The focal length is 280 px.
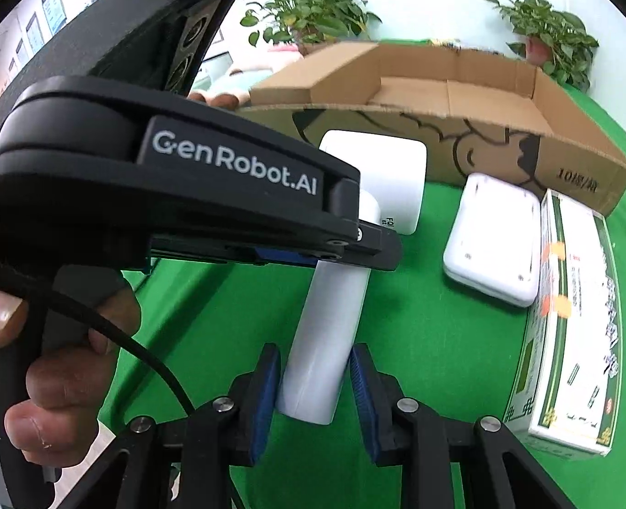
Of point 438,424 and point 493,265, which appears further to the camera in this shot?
point 493,265

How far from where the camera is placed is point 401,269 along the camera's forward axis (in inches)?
6.49

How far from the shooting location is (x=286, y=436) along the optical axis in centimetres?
11.4

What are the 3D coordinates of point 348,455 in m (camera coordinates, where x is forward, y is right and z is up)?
(0.104, 0.016, -0.091)

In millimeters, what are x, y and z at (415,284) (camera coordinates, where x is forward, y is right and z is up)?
(157, 60, -17)

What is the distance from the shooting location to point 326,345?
0.107 m

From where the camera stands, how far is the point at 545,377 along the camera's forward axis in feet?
0.253

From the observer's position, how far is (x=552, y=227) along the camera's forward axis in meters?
0.118

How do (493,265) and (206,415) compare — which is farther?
(493,265)

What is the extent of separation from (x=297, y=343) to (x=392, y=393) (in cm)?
4.4

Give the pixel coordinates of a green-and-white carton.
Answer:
(572, 326)

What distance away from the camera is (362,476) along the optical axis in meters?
0.096

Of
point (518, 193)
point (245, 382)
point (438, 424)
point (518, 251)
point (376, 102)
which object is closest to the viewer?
point (438, 424)

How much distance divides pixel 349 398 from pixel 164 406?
4.25 inches

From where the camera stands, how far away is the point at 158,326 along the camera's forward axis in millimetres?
163

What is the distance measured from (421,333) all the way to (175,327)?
0.495ft

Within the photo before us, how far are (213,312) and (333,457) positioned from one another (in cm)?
11.2

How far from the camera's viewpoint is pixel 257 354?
0.145 metres
